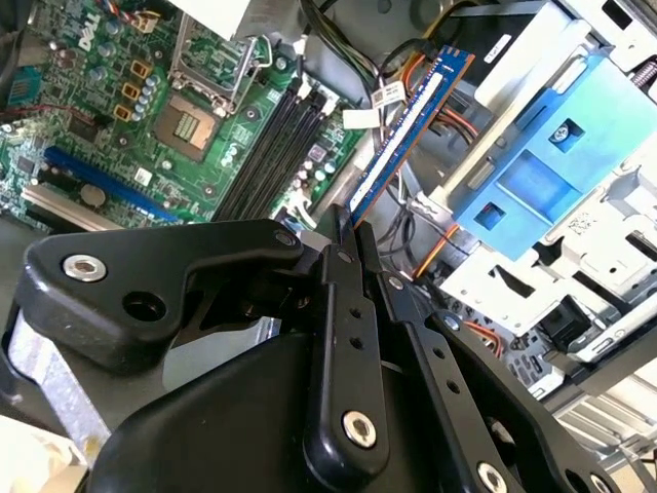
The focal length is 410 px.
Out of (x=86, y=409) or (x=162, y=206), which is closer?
(x=86, y=409)

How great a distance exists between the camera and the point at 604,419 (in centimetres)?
51.0

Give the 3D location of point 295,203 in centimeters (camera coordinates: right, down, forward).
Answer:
(-2.6, -3.3, 32.5)

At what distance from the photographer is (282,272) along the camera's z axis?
108mm

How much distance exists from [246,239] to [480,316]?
0.884ft

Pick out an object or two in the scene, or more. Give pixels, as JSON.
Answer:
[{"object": "ram", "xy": [407, 129]}]

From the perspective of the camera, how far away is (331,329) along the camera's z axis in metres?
0.081

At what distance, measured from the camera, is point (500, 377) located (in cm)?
9.7

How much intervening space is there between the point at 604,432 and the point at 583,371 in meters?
0.402

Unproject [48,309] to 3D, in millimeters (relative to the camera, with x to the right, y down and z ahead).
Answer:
(-44, 10, 63)

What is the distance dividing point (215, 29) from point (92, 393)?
0.144m

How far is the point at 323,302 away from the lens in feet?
0.304

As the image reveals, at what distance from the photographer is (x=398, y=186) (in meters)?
0.313

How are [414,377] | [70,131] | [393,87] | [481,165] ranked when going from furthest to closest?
[70,131], [393,87], [481,165], [414,377]

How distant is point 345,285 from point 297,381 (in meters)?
0.034

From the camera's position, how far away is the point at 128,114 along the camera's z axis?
307mm

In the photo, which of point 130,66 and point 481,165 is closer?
point 481,165

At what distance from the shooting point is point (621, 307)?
21.6 centimetres
